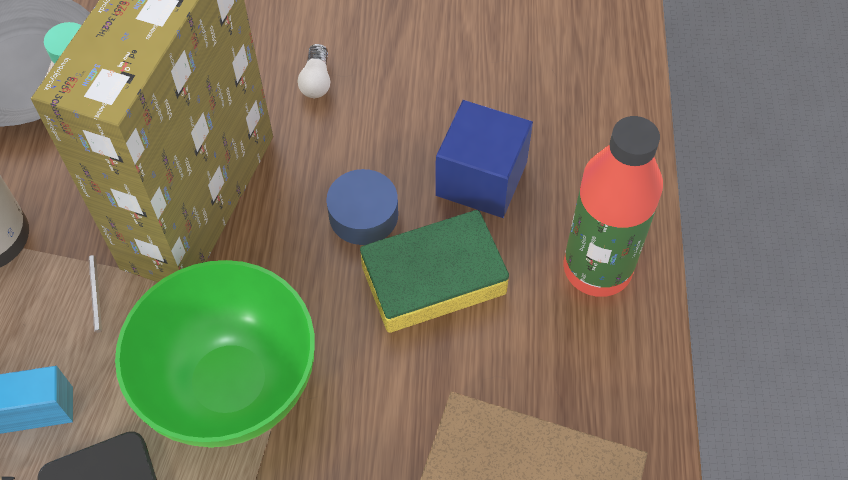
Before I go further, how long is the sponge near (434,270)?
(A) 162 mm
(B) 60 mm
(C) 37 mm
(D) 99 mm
(D) 99 mm
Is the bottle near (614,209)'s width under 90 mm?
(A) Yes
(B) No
(A) Yes
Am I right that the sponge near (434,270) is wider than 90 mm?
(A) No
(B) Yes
(A) No
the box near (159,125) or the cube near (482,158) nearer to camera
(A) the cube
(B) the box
(B) the box
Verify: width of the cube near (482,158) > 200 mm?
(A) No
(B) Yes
(A) No
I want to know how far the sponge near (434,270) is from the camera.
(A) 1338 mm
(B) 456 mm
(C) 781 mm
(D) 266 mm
(C) 781 mm
